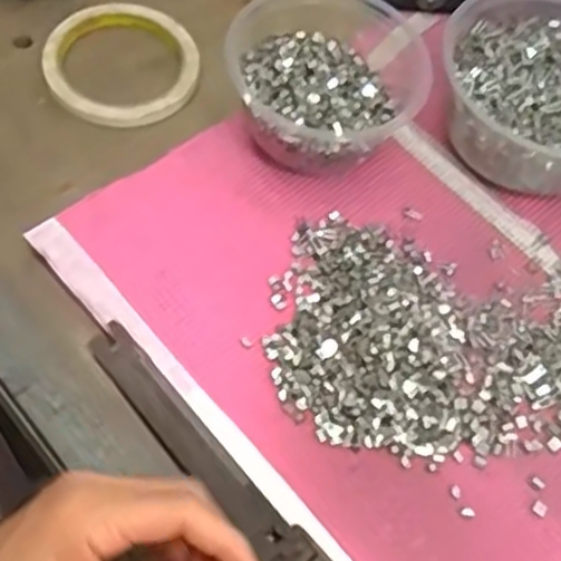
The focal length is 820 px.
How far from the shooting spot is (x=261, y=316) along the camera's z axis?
44.6cm

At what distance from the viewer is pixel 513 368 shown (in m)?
0.444

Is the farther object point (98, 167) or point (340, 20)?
point (340, 20)

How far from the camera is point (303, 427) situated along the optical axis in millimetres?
418

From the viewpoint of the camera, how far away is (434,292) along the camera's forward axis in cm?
46.2

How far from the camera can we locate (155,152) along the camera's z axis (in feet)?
1.637

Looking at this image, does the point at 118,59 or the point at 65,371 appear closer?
the point at 65,371

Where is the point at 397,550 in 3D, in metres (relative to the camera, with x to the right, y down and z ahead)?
(0.057, 0.132, 0.396)

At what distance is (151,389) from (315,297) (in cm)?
10.4

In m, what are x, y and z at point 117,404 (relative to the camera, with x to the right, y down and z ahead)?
(-0.086, 0.065, 0.429)

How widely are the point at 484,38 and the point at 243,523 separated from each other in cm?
31.8

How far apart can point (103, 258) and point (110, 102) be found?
11.7 centimetres

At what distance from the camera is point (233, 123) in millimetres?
512

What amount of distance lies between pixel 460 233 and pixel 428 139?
0.072m

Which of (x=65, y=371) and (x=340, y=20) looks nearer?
(x=65, y=371)

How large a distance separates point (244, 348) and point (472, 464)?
0.435 ft

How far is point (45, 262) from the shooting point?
1.483 ft

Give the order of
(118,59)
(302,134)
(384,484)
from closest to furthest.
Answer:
(384,484)
(302,134)
(118,59)

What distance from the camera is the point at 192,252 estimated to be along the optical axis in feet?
1.507

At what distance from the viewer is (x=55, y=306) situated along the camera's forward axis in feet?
1.464

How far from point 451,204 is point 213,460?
0.221 meters

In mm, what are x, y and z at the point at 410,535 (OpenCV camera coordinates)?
(64, 126, 400)

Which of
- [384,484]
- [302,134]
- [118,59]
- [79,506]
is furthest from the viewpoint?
[118,59]
